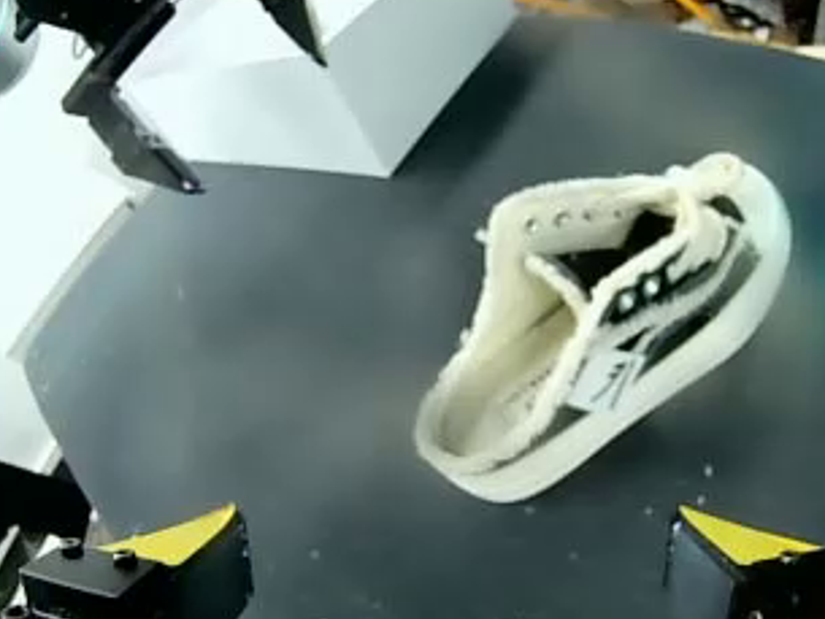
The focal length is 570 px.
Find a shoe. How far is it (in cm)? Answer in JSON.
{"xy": [609, 331], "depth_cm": 25.6}
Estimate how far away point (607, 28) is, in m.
0.54
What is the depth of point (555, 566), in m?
0.28
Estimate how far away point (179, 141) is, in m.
0.65
